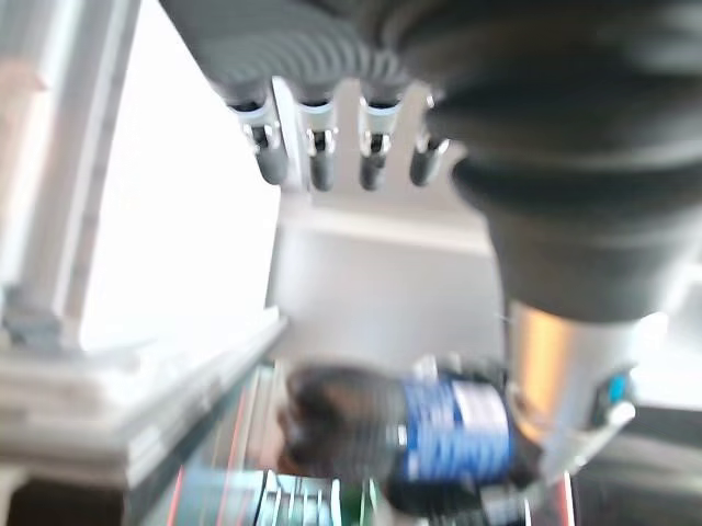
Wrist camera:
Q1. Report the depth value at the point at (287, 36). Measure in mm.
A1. It's about 68 mm away.

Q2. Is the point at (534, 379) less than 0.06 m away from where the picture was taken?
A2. no

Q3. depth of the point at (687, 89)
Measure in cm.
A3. Approximately 4.6 cm.

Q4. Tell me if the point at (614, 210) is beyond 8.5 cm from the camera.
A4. no

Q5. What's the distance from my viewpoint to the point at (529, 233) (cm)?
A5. It's 7.7 cm away.

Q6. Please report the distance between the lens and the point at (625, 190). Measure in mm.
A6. Roughly 61 mm from the viewpoint.

